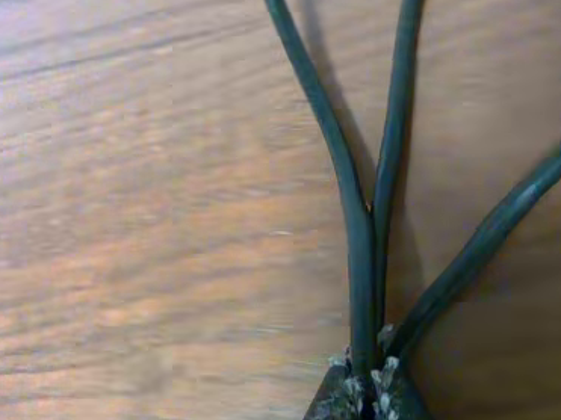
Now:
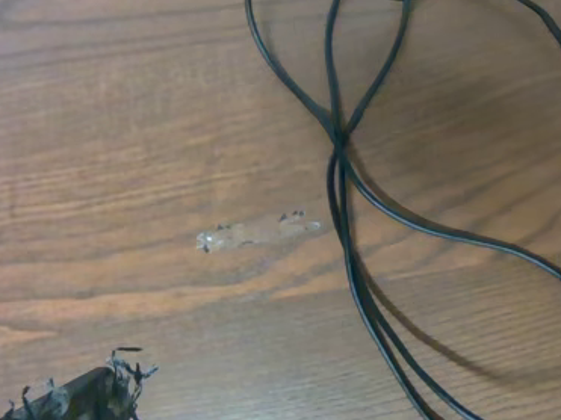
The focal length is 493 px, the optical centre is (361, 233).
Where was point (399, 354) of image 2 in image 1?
out of view
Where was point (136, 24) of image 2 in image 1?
[48, 8]
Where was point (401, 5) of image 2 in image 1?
out of view
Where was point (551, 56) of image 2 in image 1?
out of view
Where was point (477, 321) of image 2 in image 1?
out of view
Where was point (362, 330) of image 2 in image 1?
out of view
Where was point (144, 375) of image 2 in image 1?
out of view
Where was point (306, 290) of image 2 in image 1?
out of view
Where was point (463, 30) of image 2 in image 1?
out of view
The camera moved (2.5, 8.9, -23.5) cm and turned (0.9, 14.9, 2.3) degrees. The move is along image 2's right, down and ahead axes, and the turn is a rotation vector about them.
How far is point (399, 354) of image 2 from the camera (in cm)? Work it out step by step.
In image 1: out of view, so can't triangulate
Estimated depth ≈ 30.2 cm
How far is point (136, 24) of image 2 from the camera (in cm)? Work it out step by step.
In image 1: (48, 8)
Lens distortion: small
Without the rotation = (48, 8) rotated by (-0.9, -14.9, -2.3) degrees = (-182, -18)
Disparity in x = -182 − 136 = -318 px
Pixels from centre = -182 − 361 = -543 px
Depth = (focal length × move right − pixels from centre × move ahead) ÷ disparity = (493 × 2.5 − (-543) × (-23.5)) ÷ (-318) = (1232.5 − 12760.5) ÷ (-318) = -11528 ÷ (-318) = 36.3 cm
